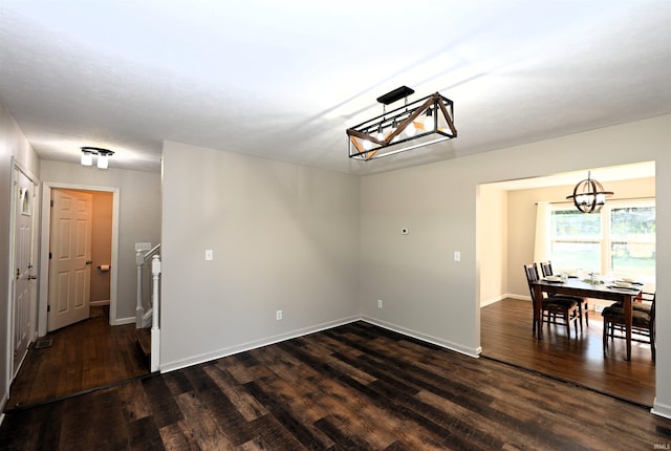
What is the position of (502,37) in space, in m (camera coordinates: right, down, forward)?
(0.83, -0.93, 1.54)

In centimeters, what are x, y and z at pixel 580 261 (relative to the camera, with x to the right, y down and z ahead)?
(481, 71, 611)

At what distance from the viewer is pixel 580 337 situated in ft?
14.4

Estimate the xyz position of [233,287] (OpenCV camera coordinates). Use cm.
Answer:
(-124, 76, 379)

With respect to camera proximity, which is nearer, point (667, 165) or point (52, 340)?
point (667, 165)

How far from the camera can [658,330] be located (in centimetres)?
256

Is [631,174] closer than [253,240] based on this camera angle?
No

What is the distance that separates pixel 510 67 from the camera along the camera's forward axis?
1826 millimetres

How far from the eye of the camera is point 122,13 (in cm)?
139

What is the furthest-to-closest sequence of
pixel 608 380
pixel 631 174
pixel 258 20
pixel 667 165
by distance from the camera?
pixel 631 174
pixel 608 380
pixel 667 165
pixel 258 20

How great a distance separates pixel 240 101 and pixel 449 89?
1.49 meters

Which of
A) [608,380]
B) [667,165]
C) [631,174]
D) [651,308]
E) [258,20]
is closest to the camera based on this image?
[258,20]

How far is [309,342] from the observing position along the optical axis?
13.6ft

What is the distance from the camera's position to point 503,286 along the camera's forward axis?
705cm

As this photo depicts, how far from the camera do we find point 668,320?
250cm

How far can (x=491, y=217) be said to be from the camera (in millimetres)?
6617

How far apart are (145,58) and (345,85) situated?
1173 millimetres

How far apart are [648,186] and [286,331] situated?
253 inches

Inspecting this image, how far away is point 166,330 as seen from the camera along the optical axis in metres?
3.29

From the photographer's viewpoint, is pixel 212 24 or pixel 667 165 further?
pixel 667 165

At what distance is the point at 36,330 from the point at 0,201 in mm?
2743

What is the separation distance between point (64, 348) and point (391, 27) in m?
4.95

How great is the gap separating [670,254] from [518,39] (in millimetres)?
2296
